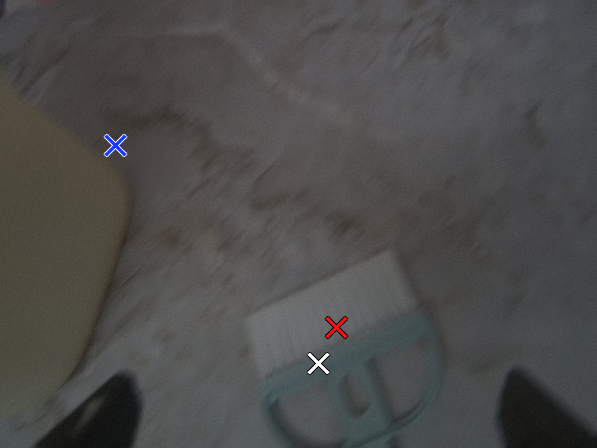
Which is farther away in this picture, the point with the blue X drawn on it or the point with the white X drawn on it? point with the blue X drawn on it
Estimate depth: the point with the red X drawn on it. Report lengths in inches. 9.3
